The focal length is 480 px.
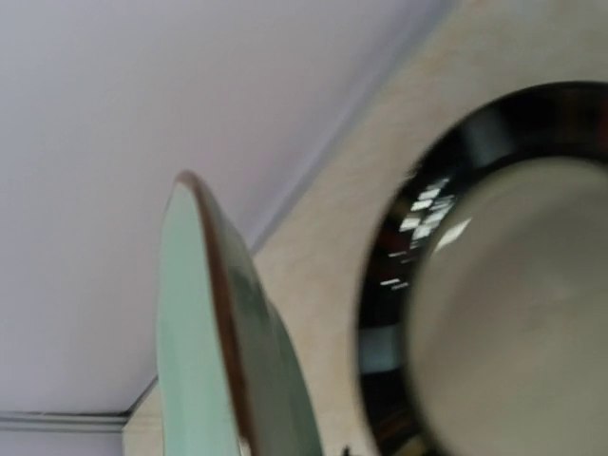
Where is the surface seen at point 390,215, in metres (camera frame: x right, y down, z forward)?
(0.055, -0.008, 0.286)

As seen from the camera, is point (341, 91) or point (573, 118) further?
point (341, 91)

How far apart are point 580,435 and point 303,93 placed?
0.331 metres

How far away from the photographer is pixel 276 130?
0.440 meters

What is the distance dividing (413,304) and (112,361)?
24.85 inches

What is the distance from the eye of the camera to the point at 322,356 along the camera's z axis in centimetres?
38.8

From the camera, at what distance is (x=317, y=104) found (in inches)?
16.76

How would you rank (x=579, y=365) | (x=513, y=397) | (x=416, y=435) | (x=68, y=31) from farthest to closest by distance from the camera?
1. (x=68, y=31)
2. (x=416, y=435)
3. (x=513, y=397)
4. (x=579, y=365)

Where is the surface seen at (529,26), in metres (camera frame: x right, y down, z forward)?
(0.139, -0.122, 0.263)

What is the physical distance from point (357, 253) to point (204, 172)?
0.179 metres

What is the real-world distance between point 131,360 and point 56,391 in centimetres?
19.2

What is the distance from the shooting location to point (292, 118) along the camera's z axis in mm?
431

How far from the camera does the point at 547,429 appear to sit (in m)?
0.194

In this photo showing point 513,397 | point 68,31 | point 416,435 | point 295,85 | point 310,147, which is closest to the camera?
point 513,397

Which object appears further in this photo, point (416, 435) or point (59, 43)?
point (59, 43)

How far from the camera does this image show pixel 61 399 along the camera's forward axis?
841mm

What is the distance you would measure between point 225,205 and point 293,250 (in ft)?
0.322

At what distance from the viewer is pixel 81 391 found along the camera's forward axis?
2.715ft

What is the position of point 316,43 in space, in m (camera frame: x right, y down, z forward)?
(0.014, -0.148, 0.373)

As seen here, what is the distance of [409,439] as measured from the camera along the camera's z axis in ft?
0.811

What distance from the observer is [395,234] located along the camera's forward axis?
0.934 feet

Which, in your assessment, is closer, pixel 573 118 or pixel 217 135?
pixel 573 118

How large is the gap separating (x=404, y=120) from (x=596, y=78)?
0.150m
